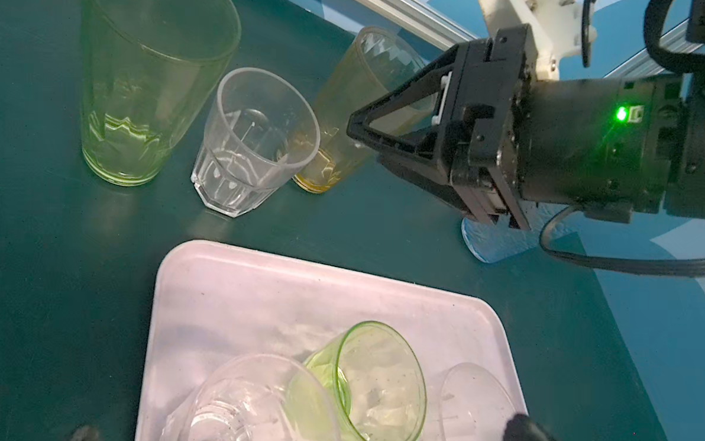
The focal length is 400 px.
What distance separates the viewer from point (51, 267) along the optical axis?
22.7cm

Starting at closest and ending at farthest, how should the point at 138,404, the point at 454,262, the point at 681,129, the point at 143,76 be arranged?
the point at 681,129, the point at 143,76, the point at 138,404, the point at 454,262

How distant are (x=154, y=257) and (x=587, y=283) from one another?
64.2 centimetres

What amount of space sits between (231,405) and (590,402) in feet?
1.545

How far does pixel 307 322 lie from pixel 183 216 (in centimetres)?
12.8

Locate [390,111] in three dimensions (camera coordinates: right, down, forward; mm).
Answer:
(20, -59, 229)

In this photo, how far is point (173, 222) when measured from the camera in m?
0.288

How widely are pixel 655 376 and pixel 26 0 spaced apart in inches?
34.28

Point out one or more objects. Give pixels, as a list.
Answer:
- tall amber glass (351, 102)

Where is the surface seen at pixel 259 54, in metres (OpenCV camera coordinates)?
(-0.104, -0.171, 0.418)

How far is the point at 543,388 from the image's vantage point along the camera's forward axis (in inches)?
19.44

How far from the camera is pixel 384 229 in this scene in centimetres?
43.3

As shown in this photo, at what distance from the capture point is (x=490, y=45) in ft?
0.632

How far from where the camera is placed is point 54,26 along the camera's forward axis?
282mm

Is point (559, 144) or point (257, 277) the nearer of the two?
point (559, 144)

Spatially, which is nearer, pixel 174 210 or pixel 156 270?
pixel 156 270

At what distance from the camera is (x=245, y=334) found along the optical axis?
291 millimetres

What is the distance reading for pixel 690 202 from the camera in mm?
167
